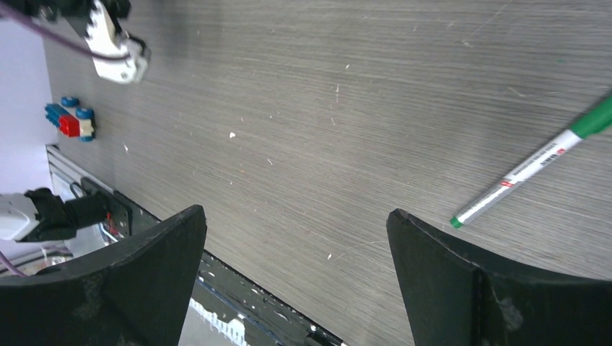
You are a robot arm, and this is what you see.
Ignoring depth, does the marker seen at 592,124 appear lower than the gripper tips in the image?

no

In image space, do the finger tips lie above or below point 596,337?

above

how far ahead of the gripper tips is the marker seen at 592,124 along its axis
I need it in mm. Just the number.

61

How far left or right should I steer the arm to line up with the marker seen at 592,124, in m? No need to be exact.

right: 0.18

